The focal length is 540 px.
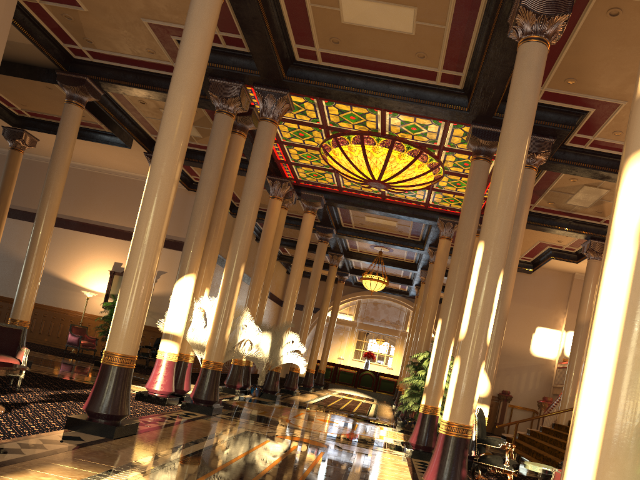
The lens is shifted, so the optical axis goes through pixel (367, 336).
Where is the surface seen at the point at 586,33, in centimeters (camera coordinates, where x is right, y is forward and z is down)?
(290, 717, -400)

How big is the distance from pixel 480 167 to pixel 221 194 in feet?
16.2

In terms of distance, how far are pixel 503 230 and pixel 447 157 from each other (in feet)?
21.0

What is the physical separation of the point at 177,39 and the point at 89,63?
8.95ft

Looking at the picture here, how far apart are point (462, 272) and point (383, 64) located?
366cm

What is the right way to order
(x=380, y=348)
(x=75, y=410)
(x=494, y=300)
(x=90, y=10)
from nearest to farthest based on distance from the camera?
(x=494, y=300) → (x=75, y=410) → (x=90, y=10) → (x=380, y=348)

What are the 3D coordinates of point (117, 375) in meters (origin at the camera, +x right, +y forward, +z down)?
(-2.76, 6.13, 0.43)

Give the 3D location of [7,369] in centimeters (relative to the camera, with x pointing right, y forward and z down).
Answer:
(-395, 604, 36)

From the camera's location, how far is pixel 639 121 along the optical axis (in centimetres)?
207

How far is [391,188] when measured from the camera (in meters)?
12.8

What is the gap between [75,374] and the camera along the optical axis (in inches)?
451

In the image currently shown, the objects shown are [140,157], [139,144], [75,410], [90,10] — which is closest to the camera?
[75,410]

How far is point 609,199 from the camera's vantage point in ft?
40.7

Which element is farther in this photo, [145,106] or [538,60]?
[145,106]

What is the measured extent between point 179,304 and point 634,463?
8892 mm

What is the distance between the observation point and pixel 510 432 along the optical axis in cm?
1980

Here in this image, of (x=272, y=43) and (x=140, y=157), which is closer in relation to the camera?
(x=272, y=43)

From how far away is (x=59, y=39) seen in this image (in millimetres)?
10163

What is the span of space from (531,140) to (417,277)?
15.2 meters

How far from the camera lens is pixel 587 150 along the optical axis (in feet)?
33.6

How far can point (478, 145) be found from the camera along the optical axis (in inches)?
379

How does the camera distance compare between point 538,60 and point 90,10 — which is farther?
point 90,10

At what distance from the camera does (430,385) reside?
9.38 m
